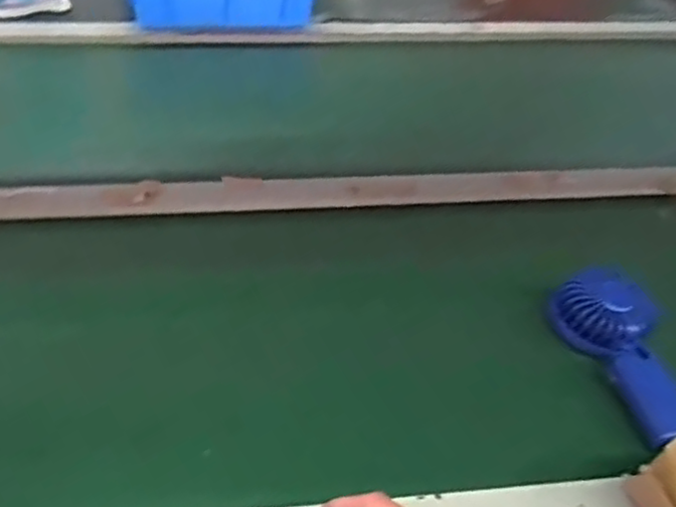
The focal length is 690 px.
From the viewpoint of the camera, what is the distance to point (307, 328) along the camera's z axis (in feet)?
2.285

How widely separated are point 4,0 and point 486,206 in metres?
0.761

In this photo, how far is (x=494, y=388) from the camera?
0.678 metres

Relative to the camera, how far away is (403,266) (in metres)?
0.746

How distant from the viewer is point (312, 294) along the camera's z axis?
27.84 inches

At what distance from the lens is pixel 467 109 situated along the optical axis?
1473 millimetres

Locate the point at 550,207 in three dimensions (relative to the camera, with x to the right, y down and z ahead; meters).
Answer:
(0.249, -0.051, 0.901)

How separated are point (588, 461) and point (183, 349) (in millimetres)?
376

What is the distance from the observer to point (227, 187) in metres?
0.762

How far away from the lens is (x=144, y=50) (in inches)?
42.66

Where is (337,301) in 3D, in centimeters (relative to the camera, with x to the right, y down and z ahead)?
(-0.5, 5.1, 71.2)

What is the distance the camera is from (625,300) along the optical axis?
69.3cm

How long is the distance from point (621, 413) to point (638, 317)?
9.2 cm

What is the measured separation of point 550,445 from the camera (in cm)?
65.0

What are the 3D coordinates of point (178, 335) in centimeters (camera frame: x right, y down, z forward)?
(-15.7, 8.1, 64.8)

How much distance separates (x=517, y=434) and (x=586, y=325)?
12.5 cm

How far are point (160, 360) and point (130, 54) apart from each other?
2.085 ft
